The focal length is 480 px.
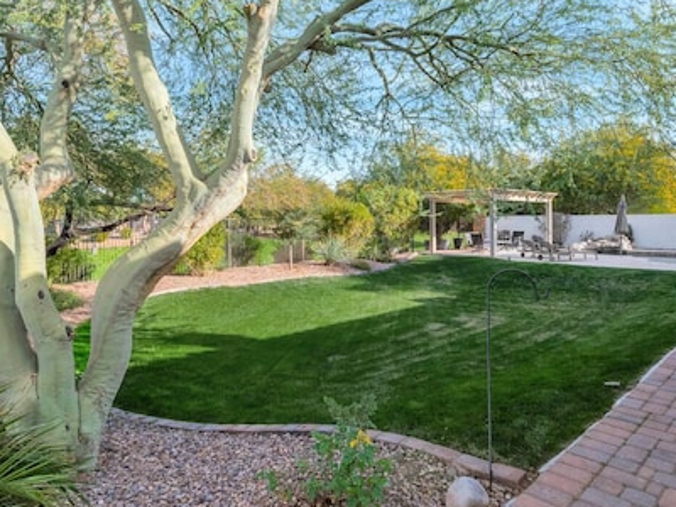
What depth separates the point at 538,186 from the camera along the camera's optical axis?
6.01m

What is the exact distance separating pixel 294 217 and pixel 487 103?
12.0 m

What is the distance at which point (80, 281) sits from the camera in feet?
43.6

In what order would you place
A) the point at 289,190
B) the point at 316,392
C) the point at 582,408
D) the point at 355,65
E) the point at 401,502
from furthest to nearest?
the point at 289,190, the point at 355,65, the point at 316,392, the point at 582,408, the point at 401,502

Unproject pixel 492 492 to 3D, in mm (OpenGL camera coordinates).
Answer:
(991, -1535, -3066)

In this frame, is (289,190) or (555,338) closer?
(555,338)

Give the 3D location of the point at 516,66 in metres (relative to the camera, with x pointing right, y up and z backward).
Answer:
(1.87, 1.95, -5.05)

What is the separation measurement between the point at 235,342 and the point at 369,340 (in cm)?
216

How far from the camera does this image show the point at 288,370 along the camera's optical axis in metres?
6.21

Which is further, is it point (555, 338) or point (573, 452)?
point (555, 338)

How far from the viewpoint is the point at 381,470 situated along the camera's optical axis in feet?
9.83

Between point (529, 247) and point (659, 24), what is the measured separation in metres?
15.0

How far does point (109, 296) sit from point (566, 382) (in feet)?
15.1

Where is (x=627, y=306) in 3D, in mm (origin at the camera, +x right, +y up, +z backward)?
(6012, -1107, -9972)

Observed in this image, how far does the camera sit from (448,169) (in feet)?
23.2

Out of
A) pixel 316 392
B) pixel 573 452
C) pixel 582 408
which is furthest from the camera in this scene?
pixel 316 392

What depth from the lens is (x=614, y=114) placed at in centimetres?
496

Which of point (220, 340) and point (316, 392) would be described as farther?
point (220, 340)

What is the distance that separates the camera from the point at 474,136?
5.80 metres

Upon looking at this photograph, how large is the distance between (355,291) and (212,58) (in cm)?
770

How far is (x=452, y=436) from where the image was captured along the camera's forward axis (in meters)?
3.91

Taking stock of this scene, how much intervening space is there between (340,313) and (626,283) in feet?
25.4

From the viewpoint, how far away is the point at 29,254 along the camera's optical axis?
3.31 meters
